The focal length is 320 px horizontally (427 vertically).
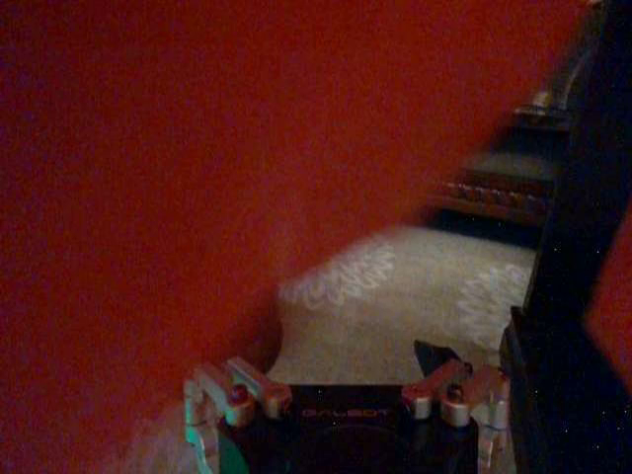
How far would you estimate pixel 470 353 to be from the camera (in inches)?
23.02

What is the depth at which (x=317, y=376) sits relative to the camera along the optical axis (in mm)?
519

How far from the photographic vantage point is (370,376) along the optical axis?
1.708 ft

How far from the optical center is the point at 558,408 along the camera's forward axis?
14.60 inches

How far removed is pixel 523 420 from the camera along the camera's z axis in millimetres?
395
